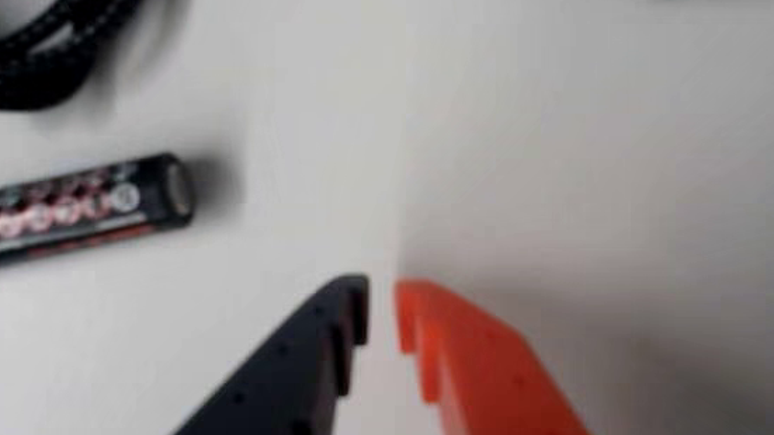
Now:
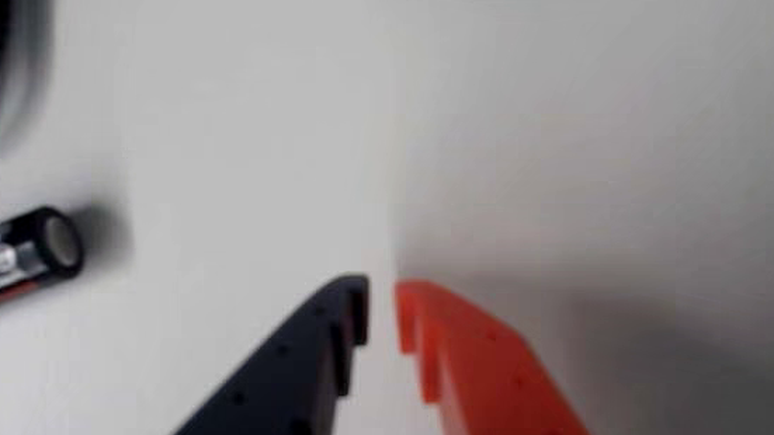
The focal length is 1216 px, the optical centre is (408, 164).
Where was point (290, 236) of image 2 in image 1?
[408, 215]
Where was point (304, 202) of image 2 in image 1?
[427, 184]
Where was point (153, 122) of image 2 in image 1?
[285, 84]
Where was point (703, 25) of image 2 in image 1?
out of view
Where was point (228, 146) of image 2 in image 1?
[358, 118]
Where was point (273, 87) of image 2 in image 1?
[411, 66]
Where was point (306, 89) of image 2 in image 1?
[445, 72]
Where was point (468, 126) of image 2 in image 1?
[601, 132]
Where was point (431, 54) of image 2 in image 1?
[574, 56]
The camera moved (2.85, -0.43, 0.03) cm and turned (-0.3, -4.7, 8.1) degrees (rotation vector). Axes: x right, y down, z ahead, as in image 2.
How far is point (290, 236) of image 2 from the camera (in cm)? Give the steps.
Match in image 1: (408, 215)
Lens distortion: small
With the camera's turn undone = (408, 215) rotated by (0.3, 4.7, -8.1) degrees = (514, 201)
Parallax in x = 514 − 290 = 224 px
Pixels from centre = 514 − 408 = 106 px
Depth = (focal length × move right − pixels from centre × move ahead) ÷ parallax = (1216 × 2.85 − 106 × 0.03) ÷ 224 = (3465.6 − 3.18) ÷ 224 = 3462.42 ÷ 224 = 15.5 cm
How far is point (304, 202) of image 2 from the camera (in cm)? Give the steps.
Match in image 1: (427, 184)
Lens distortion: small
With the camera's turn undone = (427, 184) rotated by (0.3, 4.7, -8.1) degrees = (529, 168)
Parallax in x = 529 − 304 = 225 px
Pixels from centre = 529 − 408 = 121 px
Depth = (focal length × move right − pixels from centre × move ahead) ÷ parallax = (1216 × 2.85 − 121 × 0.03) ÷ 225 = (3465.6 − 3.63) ÷ 225 = 3461.97 ÷ 225 = 15.4 cm
